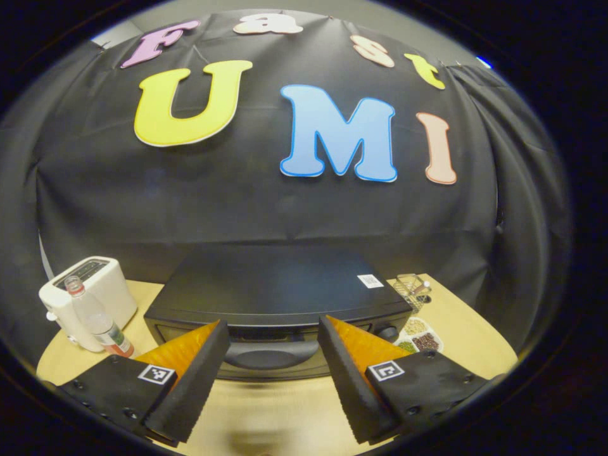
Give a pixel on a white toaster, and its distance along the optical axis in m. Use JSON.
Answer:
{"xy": [114, 292], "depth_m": 0.264}

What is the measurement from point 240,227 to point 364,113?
0.51 metres

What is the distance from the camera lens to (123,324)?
0.27m

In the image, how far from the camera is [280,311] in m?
0.21

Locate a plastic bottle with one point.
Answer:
(98, 320)

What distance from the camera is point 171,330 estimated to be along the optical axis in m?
0.17

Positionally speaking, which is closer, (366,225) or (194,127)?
(194,127)

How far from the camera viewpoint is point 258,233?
502 mm

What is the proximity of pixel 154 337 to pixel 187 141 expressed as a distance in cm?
45.9

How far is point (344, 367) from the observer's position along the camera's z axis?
7.7 centimetres

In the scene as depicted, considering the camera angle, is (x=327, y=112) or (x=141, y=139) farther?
(x=327, y=112)

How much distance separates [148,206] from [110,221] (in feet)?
0.53

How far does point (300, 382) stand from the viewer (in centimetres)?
24.4

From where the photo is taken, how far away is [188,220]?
0.45 metres

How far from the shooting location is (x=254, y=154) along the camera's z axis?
43.8 centimetres

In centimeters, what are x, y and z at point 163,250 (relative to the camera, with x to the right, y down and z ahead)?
(-38.5, 7.1, 45.9)

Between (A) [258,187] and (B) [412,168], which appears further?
(B) [412,168]

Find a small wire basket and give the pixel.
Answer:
(412, 288)

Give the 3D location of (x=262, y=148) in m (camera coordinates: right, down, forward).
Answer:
(-0.092, -0.215, 0.439)

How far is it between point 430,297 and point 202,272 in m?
0.63

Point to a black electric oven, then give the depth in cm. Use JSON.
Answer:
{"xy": [274, 291], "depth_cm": 24.9}
